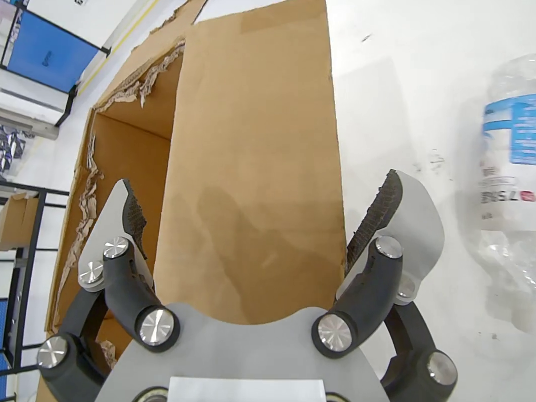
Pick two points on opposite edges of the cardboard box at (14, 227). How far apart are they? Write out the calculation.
True span: about 24.4 cm
Endpoints: (10, 249), (21, 192)
Apparent span = sqrt((21 - 10)^2 + (249 - 192)^2) = 58 px
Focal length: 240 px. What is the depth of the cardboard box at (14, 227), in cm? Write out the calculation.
Depth = focal length * true span / apparent span = 240 * 24.4 / 58 = 101.0 cm
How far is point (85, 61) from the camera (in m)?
3.61
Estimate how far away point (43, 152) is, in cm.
411.2
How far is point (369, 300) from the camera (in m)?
0.07
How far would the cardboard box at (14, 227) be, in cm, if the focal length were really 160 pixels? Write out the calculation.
Depth = focal length * true span / apparent span = 160 * 24.4 / 58 = 67.3 cm
